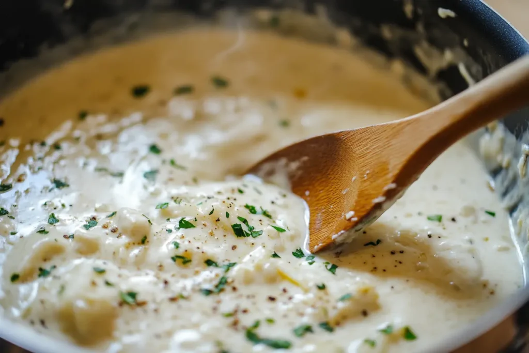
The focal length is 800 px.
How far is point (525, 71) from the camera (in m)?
0.242
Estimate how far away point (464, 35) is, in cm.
32.1
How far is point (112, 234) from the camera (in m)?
0.271
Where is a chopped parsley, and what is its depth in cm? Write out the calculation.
Position in the image: (265, 340)
Endpoints: (246, 332), (289, 348)
Size in the image = √((289 − 246)² + (348 − 332)²) = 46 px
Actual size ≈ 1.4 cm
Distance from the camera = focal length × actual size / size in the image = 800 × 1.4 / 46 = 24.3 cm
